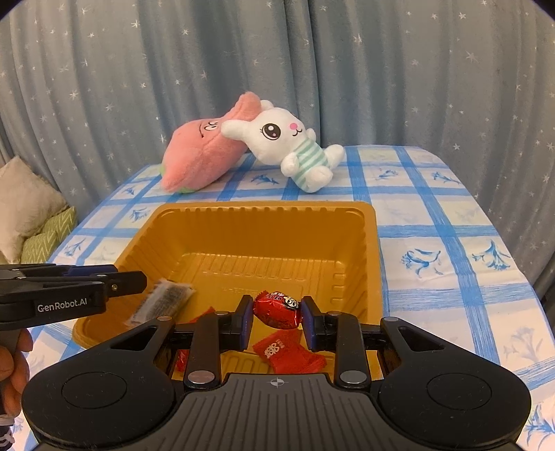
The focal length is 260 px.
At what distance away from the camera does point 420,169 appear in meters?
0.442

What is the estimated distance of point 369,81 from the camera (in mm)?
466

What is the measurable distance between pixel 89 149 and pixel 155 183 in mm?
428

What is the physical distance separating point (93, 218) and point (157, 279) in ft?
1.150

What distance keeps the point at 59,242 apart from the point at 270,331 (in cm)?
88.5

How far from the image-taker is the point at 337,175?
0.457m

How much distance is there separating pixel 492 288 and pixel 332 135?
0.504m

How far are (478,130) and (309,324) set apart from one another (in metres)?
0.715

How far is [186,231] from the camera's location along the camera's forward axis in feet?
1.058

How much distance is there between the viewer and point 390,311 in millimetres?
233

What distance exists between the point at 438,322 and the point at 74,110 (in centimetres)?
105.8

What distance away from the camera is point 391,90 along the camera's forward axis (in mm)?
518

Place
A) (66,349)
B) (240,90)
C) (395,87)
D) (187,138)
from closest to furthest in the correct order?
(66,349) → (187,138) → (395,87) → (240,90)

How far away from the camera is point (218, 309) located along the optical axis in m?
0.265

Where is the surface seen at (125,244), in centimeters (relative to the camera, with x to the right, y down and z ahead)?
(-25.6, 0.8, 38.6)

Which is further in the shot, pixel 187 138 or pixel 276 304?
pixel 187 138

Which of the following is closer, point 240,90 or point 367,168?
point 367,168

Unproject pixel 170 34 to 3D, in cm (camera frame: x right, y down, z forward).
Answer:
(-27.1, -52.4, 46.4)

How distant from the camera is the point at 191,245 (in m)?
0.332

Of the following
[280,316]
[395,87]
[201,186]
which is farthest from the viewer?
[395,87]

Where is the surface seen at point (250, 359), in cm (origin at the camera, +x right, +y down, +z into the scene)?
(-2.4, 10.8, 21.8)

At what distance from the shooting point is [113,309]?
22.8 centimetres

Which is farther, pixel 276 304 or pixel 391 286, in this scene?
pixel 391 286
